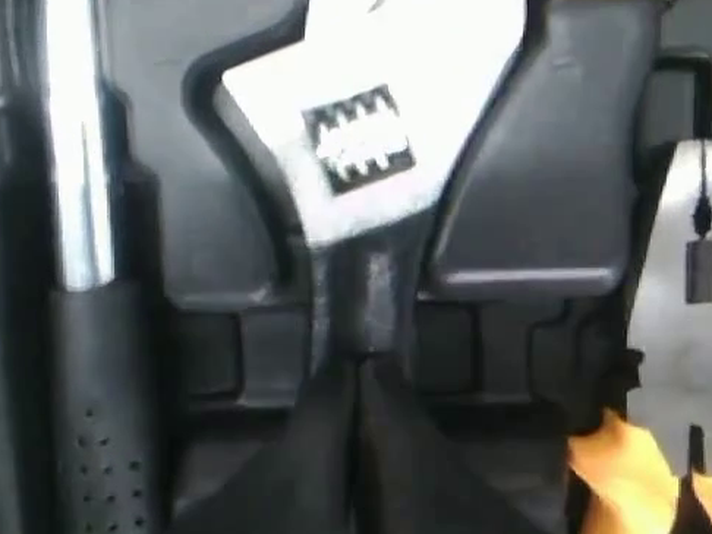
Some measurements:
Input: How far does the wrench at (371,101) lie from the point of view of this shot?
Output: 5 in
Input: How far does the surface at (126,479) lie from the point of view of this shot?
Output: 5 in
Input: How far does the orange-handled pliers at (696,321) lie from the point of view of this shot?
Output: 5 in
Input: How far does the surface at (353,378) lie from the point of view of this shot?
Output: 4 in
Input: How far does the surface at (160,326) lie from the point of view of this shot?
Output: 5 in
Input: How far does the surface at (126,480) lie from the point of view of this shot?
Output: 5 in
